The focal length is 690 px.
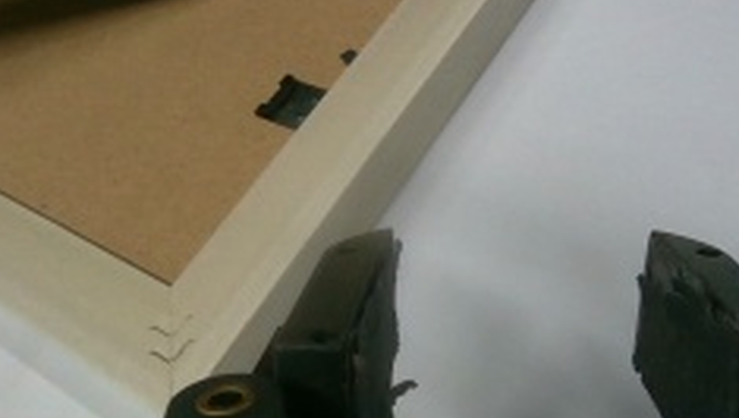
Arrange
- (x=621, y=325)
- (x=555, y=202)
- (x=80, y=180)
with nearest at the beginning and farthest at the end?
(x=621, y=325), (x=555, y=202), (x=80, y=180)

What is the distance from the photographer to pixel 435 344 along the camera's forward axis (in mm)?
148

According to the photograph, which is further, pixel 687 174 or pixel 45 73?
pixel 45 73

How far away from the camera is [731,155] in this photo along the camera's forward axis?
152 millimetres

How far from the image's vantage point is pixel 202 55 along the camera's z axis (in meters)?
0.205

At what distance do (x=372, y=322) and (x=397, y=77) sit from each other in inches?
3.85

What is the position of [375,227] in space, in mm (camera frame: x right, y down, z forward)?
(2, 5, 170)

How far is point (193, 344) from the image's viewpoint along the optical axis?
0.472 feet

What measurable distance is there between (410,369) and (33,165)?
0.123m

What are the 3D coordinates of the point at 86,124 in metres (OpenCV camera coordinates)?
(-0.078, -0.023, 0.203)

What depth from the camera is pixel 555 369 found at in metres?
0.136

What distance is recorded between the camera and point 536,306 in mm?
146

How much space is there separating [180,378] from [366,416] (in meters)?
0.074

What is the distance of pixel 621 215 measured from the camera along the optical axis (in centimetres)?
15.2

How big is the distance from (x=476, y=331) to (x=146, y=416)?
0.238ft

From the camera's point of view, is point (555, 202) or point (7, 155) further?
point (7, 155)

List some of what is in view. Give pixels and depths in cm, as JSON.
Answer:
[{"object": "small dark clip", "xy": [287, 99], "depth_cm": 18.4}]

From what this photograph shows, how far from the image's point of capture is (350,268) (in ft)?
0.296
